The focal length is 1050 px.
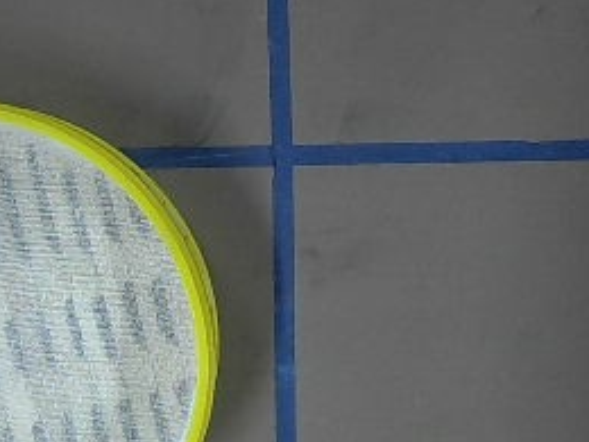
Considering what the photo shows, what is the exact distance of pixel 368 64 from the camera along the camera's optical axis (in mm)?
499

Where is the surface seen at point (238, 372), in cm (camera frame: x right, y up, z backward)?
(-2.7, -7.4, -50.8)

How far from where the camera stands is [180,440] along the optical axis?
0.456 meters

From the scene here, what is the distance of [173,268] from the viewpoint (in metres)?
0.477

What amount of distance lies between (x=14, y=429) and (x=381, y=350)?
176 millimetres

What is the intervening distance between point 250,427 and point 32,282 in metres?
0.126

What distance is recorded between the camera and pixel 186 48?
0.496m

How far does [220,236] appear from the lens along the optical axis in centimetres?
50.3

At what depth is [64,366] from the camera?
1.573ft

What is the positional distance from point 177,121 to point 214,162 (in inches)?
1.01

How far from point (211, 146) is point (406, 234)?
10.3cm

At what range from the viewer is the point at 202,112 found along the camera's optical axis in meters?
0.498

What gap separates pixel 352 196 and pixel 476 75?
0.083m

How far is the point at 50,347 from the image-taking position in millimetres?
478

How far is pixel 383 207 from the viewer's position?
50.5 cm

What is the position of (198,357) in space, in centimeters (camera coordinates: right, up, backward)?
(-4.1, -5.8, -44.6)

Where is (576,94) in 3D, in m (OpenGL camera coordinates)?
(0.136, 0.061, -0.504)

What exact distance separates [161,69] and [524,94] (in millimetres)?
174
